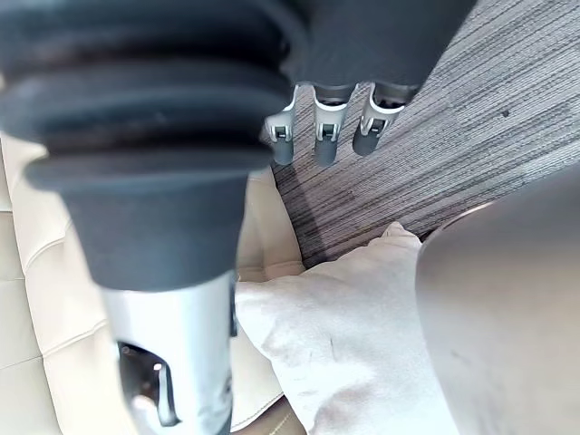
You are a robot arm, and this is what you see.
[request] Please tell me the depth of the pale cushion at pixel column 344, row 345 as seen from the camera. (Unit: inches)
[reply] 12.3 inches
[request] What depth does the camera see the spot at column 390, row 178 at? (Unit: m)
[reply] 0.550 metres
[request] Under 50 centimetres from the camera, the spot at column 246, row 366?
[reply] Yes
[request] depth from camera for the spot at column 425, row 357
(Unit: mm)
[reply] 340 millimetres
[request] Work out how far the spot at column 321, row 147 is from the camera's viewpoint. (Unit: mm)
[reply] 191 millimetres
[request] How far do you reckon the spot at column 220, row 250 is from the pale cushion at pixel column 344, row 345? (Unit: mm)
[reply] 292 millimetres
